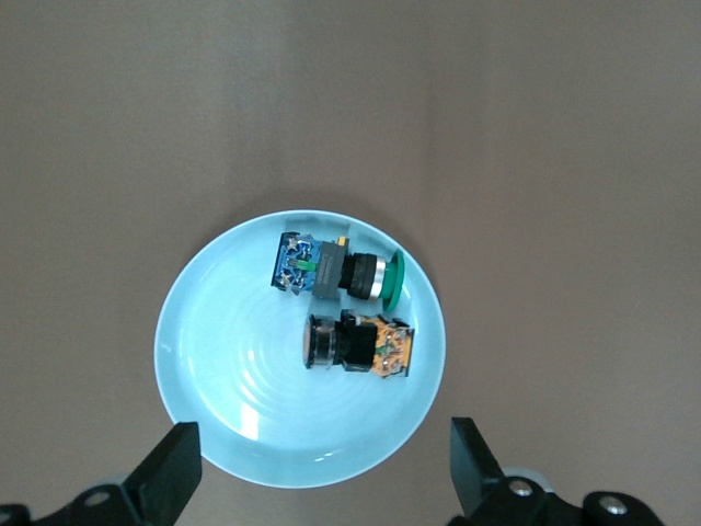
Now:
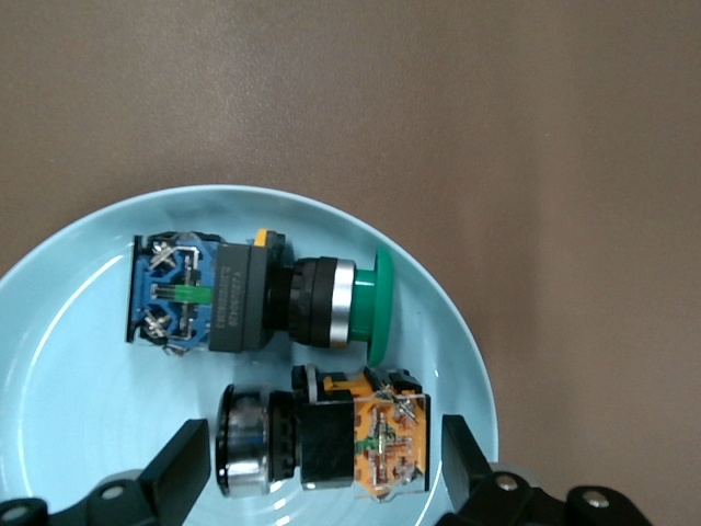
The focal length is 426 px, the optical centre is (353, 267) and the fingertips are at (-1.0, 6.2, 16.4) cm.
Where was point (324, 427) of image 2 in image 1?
[362, 338]
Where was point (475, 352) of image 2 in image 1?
[439, 312]
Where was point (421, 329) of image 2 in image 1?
[411, 296]
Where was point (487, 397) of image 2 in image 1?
[442, 334]
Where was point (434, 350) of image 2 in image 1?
[417, 308]
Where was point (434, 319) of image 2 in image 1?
[419, 292]
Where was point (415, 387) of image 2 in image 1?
[406, 325]
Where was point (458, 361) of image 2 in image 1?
[429, 314]
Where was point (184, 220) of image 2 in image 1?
[294, 223]
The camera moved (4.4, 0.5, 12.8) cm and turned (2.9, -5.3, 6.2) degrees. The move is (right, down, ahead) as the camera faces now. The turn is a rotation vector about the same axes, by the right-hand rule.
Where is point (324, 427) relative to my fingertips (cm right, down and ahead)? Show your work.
Same point in image 1: (362, 338)
Lens distortion: small
Without the rotation = (362, 338) rotated by (-2.9, 5.3, -6.2) degrees = (411, 357)
Shift in x = 411 - 324 = 87 px
Pixels from centre = 411 - 353 = 58 px
Depth = (focal length · move right - pixels from centre · move ahead) / shift = (426 · 4.4 - 58 · 12.8) / 87 = (1874.4 - 742.4) / 87 = 1132 / 87 = 13.0 cm
Right of the camera = (x - centre x) · depth / focal length = (324 - 353) · 13.0 / 426 = -0.9 cm
Down from the camera = (y - centre y) · depth / focal length = (427 - 267) · 13.0 / 426 = 4.9 cm
From the fingertips = (right, down, depth) - fingertips = (-0.9, 4.9, 13.0) - (-1.0, 6.2, 16.4) = (0.1, -1.3, -3.4) cm
Would the fingertips close on that exact spot? maybe
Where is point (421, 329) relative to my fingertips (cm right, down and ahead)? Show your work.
Same point in image 1: (411, 296)
Lens distortion: small
Without the rotation = (411, 296) rotated by (-2.9, 5.3, -6.2) degrees = (456, 310)
Shift in x = 456 - 421 = 35 px
Pixels from centre = 456 - 353 = 103 px
Depth = (focal length · move right - pixels from centre · move ahead) / shift = (426 · 4.4 - 103 · 12.8) / 35 = (1874.4 - 1318.4) / 35 = 556 / 35 = 15.9 cm
Right of the camera = (x - centre x) · depth / focal length = (421 - 353) · 15.9 / 426 = 2.5 cm
Down from the camera = (y - centre y) · depth / focal length = (329 - 267) · 15.9 / 426 = 2.3 cm
From the fingertips = (right, down, depth) - fingertips = (2.5, 2.3, 15.9) - (-1.0, 6.2, 16.4) = (3.5, -3.9, -0.5) cm
Would the fingertips close on that exact spot? no
